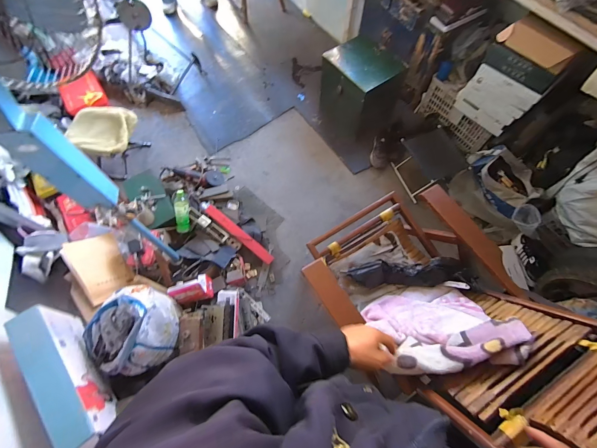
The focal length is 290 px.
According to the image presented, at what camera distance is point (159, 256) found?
1147mm

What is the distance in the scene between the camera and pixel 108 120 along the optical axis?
1.356 metres

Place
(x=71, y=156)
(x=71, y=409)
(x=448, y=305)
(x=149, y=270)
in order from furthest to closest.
(x=149, y=270) → (x=448, y=305) → (x=71, y=409) → (x=71, y=156)

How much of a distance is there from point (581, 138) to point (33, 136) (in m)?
1.628

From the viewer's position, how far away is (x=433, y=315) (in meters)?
0.906

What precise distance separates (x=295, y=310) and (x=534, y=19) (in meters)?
1.356

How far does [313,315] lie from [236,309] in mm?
331

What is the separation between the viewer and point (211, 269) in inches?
48.37

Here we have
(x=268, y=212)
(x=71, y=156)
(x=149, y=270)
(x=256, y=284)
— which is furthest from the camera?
(x=268, y=212)

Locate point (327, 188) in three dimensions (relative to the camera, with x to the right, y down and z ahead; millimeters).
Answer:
(147, -179, 1477)

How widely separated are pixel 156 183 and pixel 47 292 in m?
0.587

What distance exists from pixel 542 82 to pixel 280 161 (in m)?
1.121

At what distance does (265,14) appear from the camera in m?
1.924

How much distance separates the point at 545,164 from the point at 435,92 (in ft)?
2.009

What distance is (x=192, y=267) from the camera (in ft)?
3.969

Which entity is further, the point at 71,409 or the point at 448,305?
the point at 448,305

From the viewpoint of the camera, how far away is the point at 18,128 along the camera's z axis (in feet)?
1.731

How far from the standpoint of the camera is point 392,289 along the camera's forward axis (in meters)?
1.082

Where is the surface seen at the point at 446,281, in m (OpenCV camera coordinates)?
(0.511, 0.200, 1.015)

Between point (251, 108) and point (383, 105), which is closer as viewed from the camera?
point (383, 105)

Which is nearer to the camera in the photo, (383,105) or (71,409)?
(71,409)

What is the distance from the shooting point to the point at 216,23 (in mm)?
1877

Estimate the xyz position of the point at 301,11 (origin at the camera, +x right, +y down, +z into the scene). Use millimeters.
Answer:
(17, -1331, 1840)
